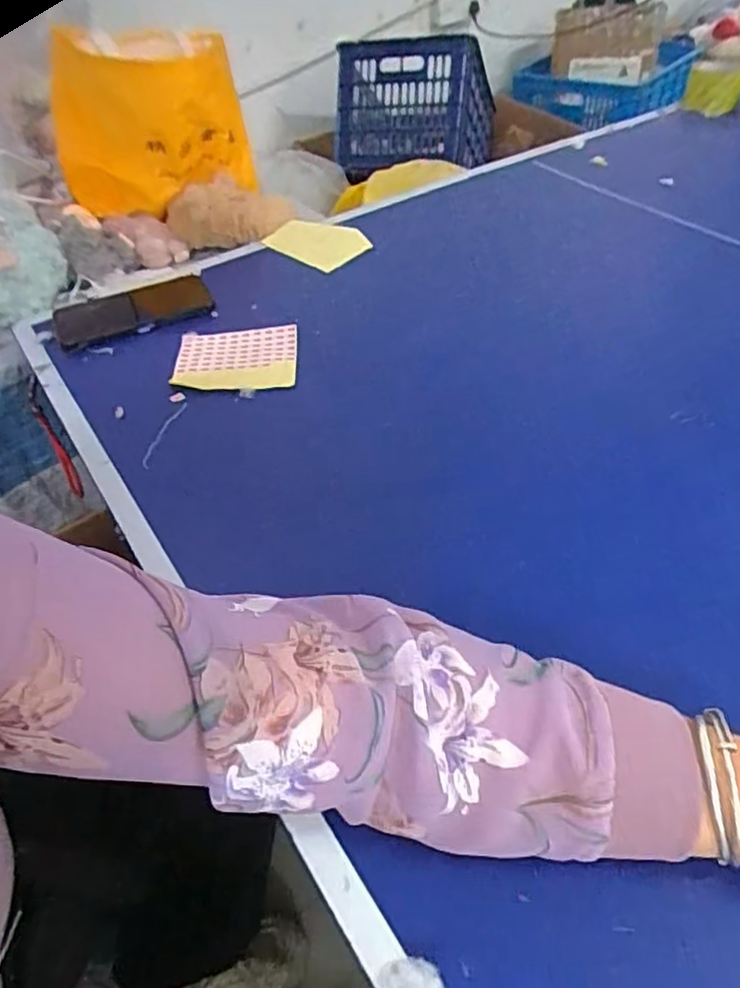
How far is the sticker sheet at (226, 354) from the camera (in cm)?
63.0
